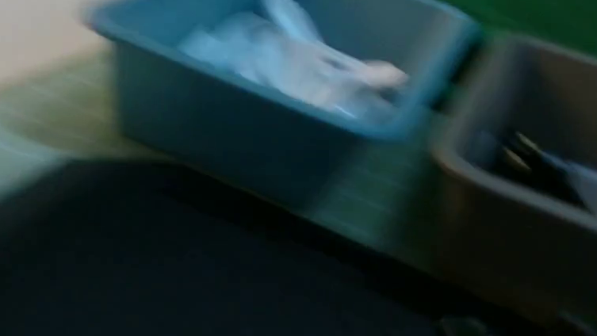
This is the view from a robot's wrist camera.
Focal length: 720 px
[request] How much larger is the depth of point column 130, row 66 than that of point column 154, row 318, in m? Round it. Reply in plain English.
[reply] The depth gap between point column 154, row 318 and the farther point column 130, row 66 is 0.09 meters.
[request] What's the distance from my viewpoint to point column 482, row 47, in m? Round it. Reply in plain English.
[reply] The camera is separated from point column 482, row 47 by 0.61 meters.
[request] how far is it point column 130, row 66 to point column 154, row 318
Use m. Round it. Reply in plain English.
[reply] Point column 130, row 66 and point column 154, row 318 are 0.17 meters apart.
